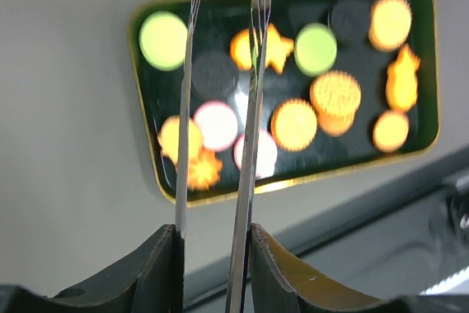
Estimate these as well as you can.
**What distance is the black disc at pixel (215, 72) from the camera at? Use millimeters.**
308 mm from the camera.

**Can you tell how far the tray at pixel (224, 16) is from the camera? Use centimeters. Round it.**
30 cm from the camera.

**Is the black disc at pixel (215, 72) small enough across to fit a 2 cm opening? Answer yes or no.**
no

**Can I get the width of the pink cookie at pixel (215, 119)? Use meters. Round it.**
Best guess: 0.04 m.

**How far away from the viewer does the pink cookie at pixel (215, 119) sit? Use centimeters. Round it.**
31 cm or so.

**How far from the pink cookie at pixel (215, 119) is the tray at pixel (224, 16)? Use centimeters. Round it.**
It comes to 10 cm.

